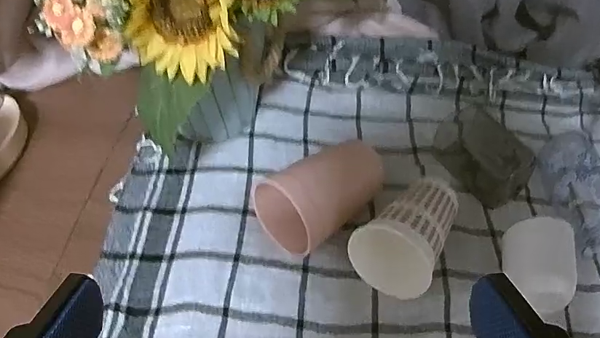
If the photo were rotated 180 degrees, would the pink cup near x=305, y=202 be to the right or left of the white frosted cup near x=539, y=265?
right
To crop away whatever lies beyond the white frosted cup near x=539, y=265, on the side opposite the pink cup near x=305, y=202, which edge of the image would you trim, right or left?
right
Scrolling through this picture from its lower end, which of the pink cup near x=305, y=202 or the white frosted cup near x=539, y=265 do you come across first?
the white frosted cup
